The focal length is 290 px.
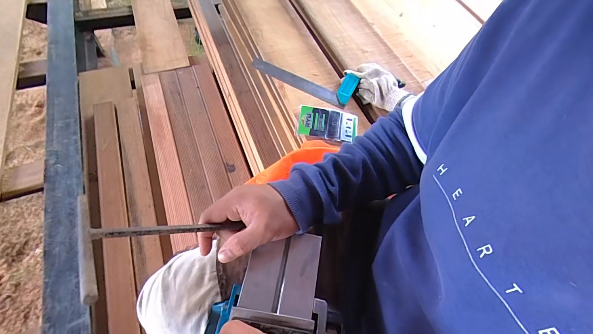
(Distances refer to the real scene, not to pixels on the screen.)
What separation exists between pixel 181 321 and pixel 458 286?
296mm

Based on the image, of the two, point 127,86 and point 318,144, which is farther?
point 127,86

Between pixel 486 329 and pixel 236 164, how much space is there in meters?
0.880

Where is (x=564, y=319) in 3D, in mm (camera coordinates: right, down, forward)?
(157, 89, 169)

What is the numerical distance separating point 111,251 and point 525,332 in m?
0.924

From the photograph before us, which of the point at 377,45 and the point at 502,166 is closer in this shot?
the point at 502,166

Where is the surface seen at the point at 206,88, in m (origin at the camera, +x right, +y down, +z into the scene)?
(-0.377, -0.328, 1.208)

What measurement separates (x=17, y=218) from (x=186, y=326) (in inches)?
82.34

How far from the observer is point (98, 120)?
1.109m

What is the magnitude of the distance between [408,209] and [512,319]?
15.8 cm

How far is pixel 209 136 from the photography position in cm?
106.7

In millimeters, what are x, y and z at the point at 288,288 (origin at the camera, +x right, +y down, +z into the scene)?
(-9, 124, 296)

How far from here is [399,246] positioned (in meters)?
0.311

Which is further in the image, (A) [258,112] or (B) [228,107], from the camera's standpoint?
(B) [228,107]

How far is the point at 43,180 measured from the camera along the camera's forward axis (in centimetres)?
87.5

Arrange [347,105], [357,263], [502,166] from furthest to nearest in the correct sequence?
1. [347,105]
2. [357,263]
3. [502,166]

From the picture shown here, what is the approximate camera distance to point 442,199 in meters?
0.262

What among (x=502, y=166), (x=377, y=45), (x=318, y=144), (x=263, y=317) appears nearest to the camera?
(x=502, y=166)

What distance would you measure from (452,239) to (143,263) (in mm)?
834

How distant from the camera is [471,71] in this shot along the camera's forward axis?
9.75 inches

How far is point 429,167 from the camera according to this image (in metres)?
0.289

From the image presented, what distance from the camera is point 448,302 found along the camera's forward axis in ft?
0.731

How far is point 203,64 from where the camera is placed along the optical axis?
4.372 feet
